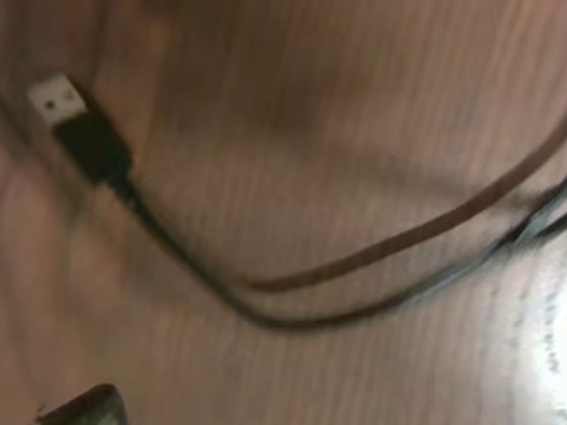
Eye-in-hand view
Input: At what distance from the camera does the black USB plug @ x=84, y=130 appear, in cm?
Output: ~18.7 cm.
